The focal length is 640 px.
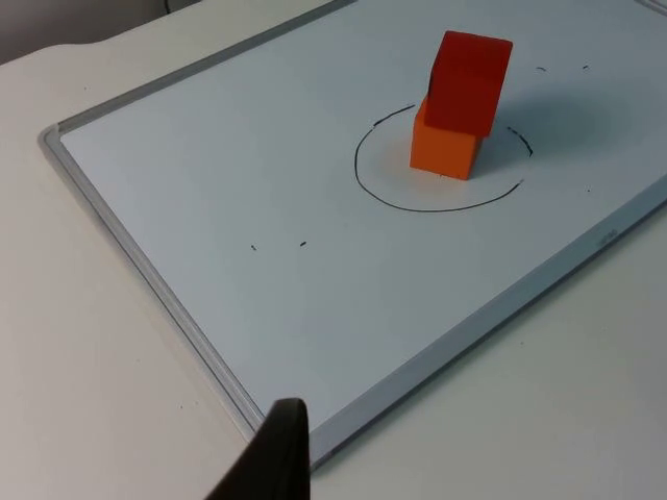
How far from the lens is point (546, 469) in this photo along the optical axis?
38.3 cm

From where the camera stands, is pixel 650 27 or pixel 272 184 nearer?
pixel 272 184

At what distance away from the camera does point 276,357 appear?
1.401ft

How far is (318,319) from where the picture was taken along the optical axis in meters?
0.444

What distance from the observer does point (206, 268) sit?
0.475 m

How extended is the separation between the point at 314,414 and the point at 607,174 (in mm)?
309

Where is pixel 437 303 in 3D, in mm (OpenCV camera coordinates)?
(70, 30, 449)

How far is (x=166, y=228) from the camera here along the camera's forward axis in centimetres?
50.0

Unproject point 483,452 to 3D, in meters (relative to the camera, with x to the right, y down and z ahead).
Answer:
(0.088, 0.116, 0.390)

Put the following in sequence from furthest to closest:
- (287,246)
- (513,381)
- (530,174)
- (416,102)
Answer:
(416,102) > (530,174) > (287,246) > (513,381)

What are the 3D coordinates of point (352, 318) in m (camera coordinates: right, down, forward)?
(0.011, 0.039, 0.444)

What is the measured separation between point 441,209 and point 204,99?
0.827 ft

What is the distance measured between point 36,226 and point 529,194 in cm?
39.3

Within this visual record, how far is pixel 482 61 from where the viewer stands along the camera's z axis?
44.9 centimetres

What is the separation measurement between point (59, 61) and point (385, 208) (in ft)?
1.275

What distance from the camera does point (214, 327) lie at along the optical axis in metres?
0.443

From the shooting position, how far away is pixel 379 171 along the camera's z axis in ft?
1.730

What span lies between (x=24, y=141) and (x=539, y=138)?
1.491ft

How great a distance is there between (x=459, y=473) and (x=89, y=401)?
0.782 ft

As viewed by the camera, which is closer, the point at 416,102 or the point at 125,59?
the point at 416,102

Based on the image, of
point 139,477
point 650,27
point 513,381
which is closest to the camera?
point 139,477

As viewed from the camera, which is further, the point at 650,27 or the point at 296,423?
the point at 650,27

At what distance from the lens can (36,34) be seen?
701 millimetres
